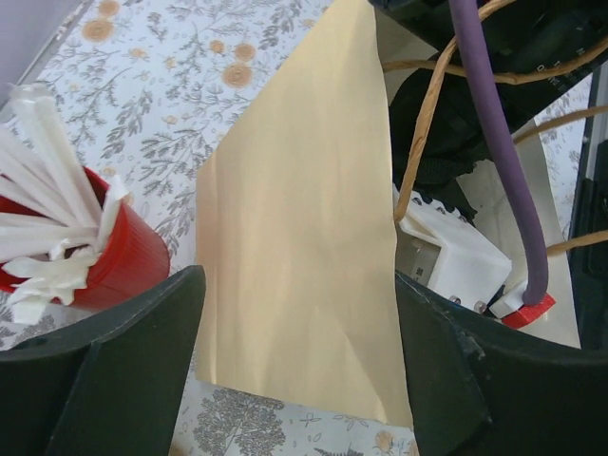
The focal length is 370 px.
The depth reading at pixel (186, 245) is 42 cm.
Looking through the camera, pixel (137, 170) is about 45 cm away.
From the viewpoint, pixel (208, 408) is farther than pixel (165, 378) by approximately 27 cm.
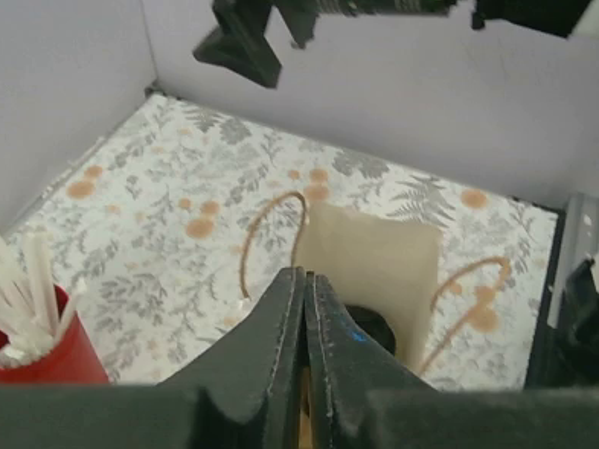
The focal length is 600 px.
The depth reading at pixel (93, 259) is 82 cm.
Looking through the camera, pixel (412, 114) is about 92 cm away.
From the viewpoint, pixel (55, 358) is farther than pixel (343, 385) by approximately 48 cm.
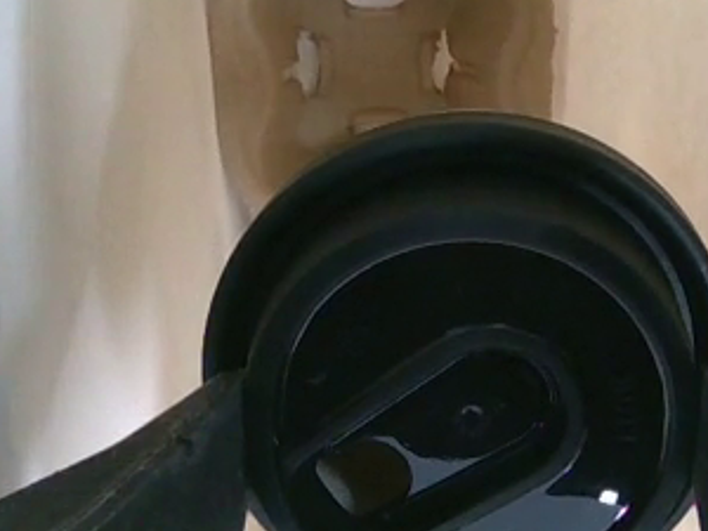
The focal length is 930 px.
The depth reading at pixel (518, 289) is 14 cm.
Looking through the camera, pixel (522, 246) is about 13 cm away.
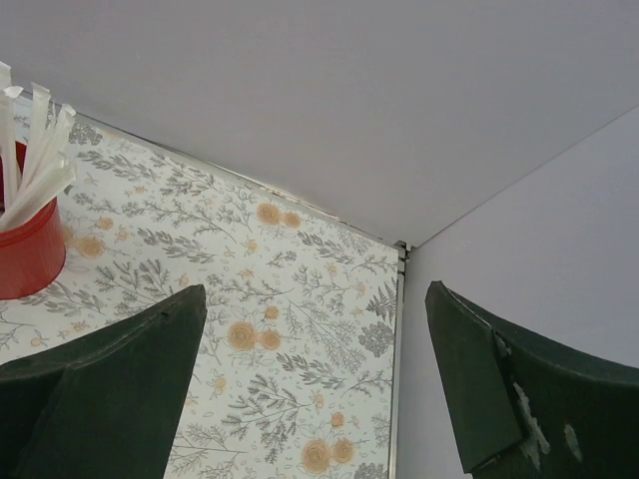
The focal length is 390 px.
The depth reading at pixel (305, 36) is 44 cm.
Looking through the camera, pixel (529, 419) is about 8 cm away.
